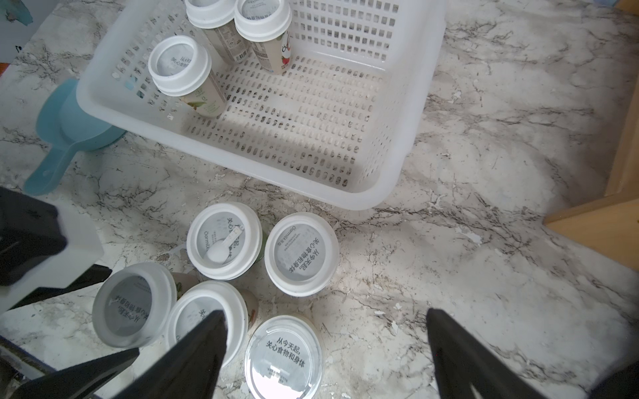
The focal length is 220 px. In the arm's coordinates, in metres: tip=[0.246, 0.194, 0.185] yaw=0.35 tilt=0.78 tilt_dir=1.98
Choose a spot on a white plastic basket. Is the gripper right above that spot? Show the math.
White plastic basket: pixel (316, 129)
Spot straight below the gripper: (331, 293)
Offset right in the image ≈ -0.020 m
Offset up in the image ≈ 0.202 m
Image right, in the arm's axes = (cos(yaw), sin(yaw)) = (cos(0.35), sin(0.35)) = (0.939, 0.343)
Image up, in the arm's axes = (-sin(yaw), cos(yaw)) = (-0.343, 0.939)
Move = offset right × image right + offset up × image up = -0.020 × (0.939, 0.343) + 0.202 × (-0.343, 0.939) = (-0.088, 0.183) m
Target = tip + move = (0.246, 0.194) + (-0.088, 0.183) = (0.158, 0.377) m
Length of the move = √((-0.088)² + 0.183²) = 0.203 m
Lined up (within 0.02 m)? 0.203 ≥ 0.02, so no
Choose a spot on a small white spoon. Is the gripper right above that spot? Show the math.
Small white spoon: pixel (218, 252)
Spot straight below the gripper: (331, 293)
Offset right in the image ≈ -0.106 m
Offset up in the image ≈ 0.037 m
Image right, in the arm's axes = (cos(yaw), sin(yaw)) = (cos(0.35), sin(0.35)) = (0.939, 0.343)
Image up, in the arm's axes = (-sin(yaw), cos(yaw)) = (-0.343, 0.939)
Move = offset right × image right + offset up × image up = -0.106 × (0.939, 0.343) + 0.037 × (-0.343, 0.939) = (-0.112, -0.002) m
Target = tip + move = (0.246, 0.194) + (-0.112, -0.002) = (0.134, 0.192) m
Length of the move = √((-0.112)² + (-0.002)²) = 0.112 m
Lined up (within 0.02 m)? 0.112 ≥ 0.02, so no
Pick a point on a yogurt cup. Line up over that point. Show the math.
Yogurt cup: pixel (183, 75)
Spot straight below the gripper: (331, 293)
Offset right in the image ≈ -0.162 m
Offset up in the image ≈ 0.217 m
Image right, in the arm's axes = (cos(yaw), sin(yaw)) = (cos(0.35), sin(0.35)) = (0.939, 0.343)
Image up, in the arm's axes = (-sin(yaw), cos(yaw)) = (-0.343, 0.939)
Move = offset right × image right + offset up × image up = -0.162 × (0.939, 0.343) + 0.217 × (-0.343, 0.939) = (-0.227, 0.148) m
Target = tip + move = (0.246, 0.194) + (-0.227, 0.148) = (0.019, 0.342) m
Length of the move = √((-0.227)² + 0.148²) = 0.271 m
Lined up to begin with (within 0.02 m)? 0.271 ≥ 0.02, so no
